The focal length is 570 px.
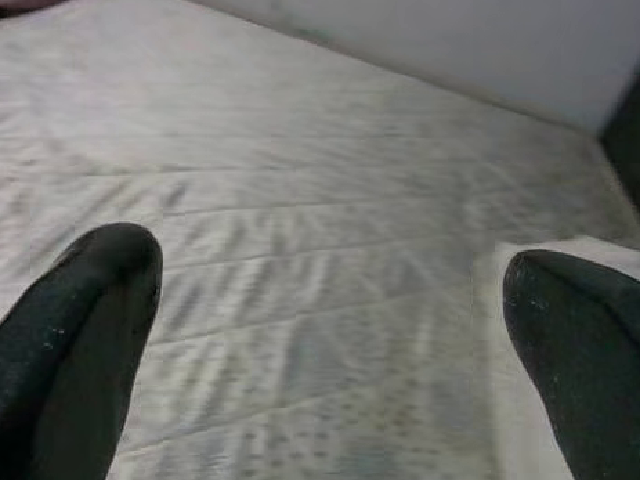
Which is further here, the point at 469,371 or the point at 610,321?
the point at 469,371

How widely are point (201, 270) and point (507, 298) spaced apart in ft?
1.803

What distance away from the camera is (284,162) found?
872 mm

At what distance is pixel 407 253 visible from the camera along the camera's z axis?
2.509ft

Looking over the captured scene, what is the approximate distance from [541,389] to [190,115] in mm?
890

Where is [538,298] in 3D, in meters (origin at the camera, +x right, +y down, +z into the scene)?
(0.036, 0.009, 0.094)

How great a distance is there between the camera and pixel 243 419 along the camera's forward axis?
0.491 metres

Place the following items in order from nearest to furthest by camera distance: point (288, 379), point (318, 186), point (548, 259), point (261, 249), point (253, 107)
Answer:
point (548, 259) < point (288, 379) < point (261, 249) < point (318, 186) < point (253, 107)

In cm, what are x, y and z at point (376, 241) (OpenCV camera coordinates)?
(7.6, 0.1, 76.9)

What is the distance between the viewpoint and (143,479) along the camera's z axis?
42.6 centimetres

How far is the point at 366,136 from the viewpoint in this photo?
1.034 meters

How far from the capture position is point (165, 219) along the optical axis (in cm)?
68.3

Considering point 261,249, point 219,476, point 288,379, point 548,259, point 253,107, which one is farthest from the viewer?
point 253,107

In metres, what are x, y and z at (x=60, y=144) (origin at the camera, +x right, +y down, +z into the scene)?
(-0.356, -0.131, 0.753)

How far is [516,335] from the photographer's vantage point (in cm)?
10.1

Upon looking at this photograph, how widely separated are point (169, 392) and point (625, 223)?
875 mm

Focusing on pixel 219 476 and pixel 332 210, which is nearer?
pixel 219 476

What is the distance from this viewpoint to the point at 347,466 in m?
0.485

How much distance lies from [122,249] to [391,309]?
594 millimetres

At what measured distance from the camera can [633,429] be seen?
7.0 cm

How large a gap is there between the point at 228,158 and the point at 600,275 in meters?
0.786

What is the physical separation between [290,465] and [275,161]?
0.507m

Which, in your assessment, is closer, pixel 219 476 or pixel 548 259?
pixel 548 259
